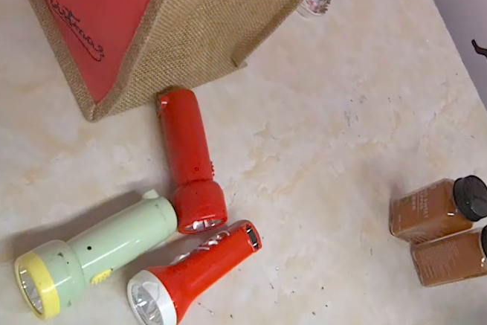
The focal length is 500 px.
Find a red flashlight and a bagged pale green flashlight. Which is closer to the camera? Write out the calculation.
Red flashlight: at (197, 197), depth ≈ 42.0 cm
Bagged pale green flashlight: at (59, 268), depth ≈ 33.8 cm
Comparison: 33.8 < 42.0
Closer to the camera: bagged pale green flashlight
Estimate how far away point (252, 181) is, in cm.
50.2
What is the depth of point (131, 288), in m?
0.383
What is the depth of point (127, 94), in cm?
43.8
